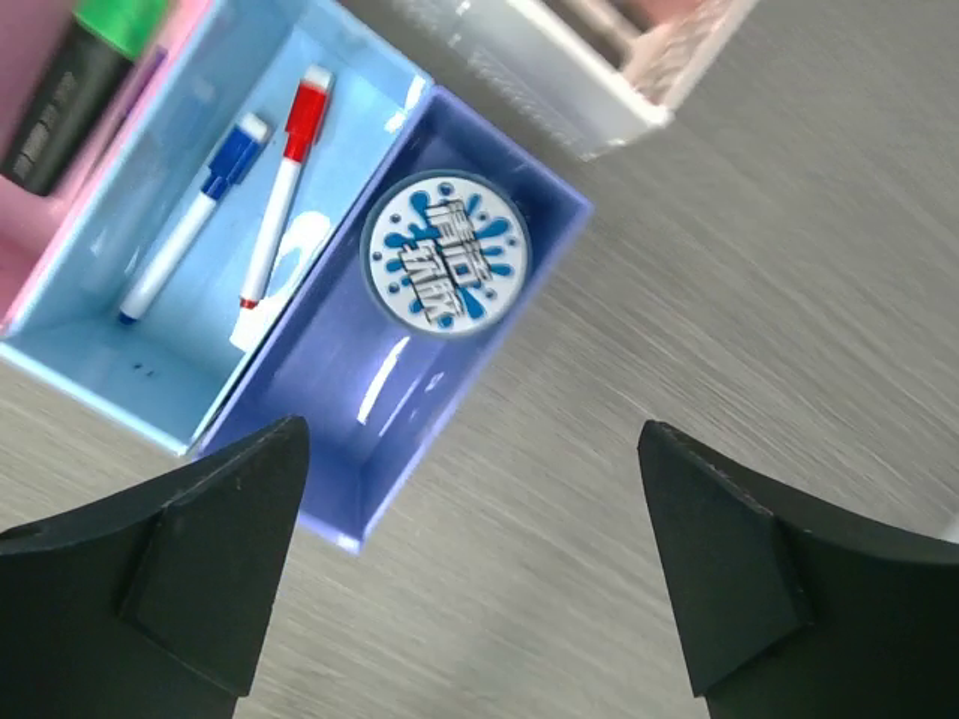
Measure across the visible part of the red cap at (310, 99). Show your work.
Actual size ~ 4.1 cm
Opposite edges: (293, 159), (320, 67)
Apparent size = sqrt((320 - 293)**2 + (159 - 67)**2) = 96 px
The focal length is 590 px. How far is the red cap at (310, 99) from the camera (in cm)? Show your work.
Distance from the camera = focal length * actual size / apparent size = 590 * 4.1 / 96 = 25.2 cm
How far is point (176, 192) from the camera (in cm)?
26.3
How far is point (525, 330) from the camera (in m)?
0.304
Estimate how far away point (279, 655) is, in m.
0.321
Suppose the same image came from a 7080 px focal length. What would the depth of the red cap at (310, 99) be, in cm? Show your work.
Distance from the camera = focal length * actual size / apparent size = 7080 * 4.1 / 96 = 302.4 cm
